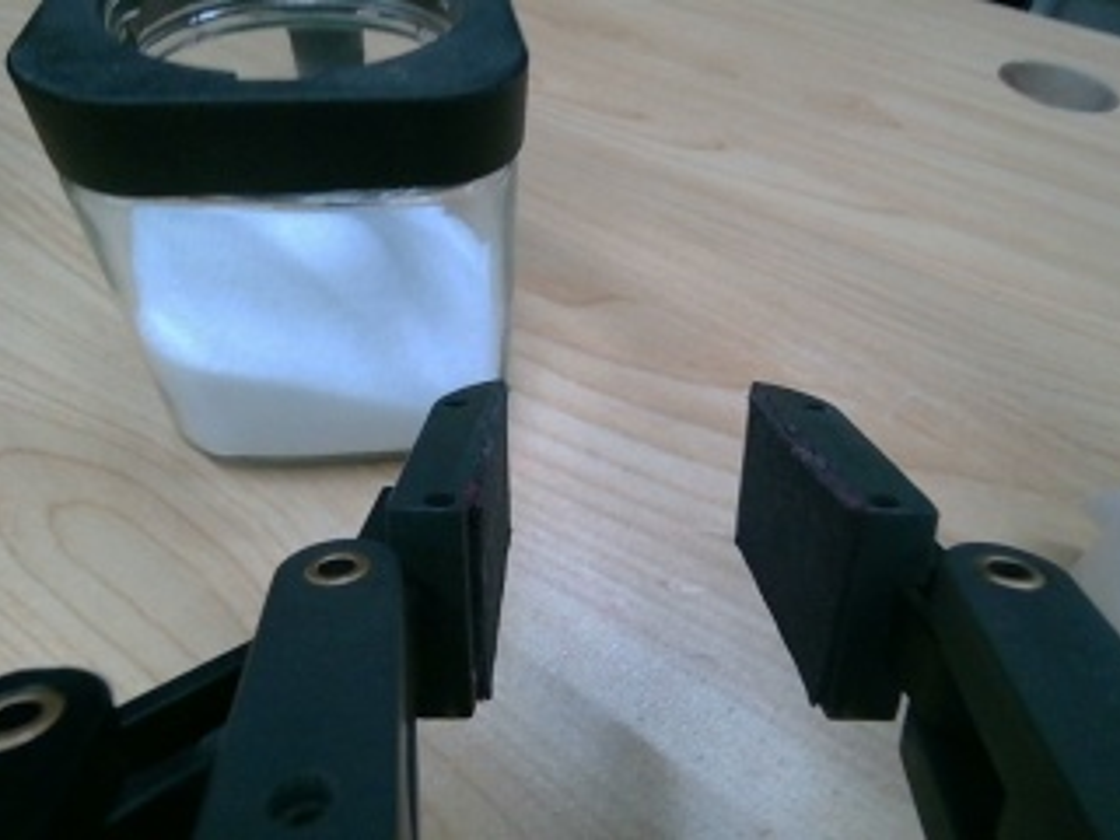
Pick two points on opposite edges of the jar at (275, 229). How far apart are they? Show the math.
Physical span: about 6.7 cm
Edges: (85, 229), (509, 229)
Span in pixels = 509 - 85 = 424 px
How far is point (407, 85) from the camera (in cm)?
10.5
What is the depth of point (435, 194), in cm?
11.8
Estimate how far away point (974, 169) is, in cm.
27.1
